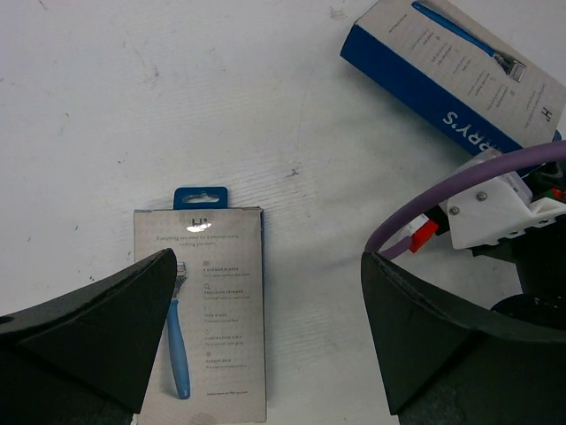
The z-distance from the camera to the grey razor pack at (217, 310) is 302 millimeters.
The point at (418, 321) lies at roughly 88 millimeters from the camera.
Looking at the point at (483, 91) and the point at (25, 50), the one further back is the point at (25, 50).
Seen from the camera, the point at (263, 316) lies at a depth of 304 millimeters.
The point at (263, 316) and the grey razor pack at (217, 310) sit about 40 millimeters from each other.
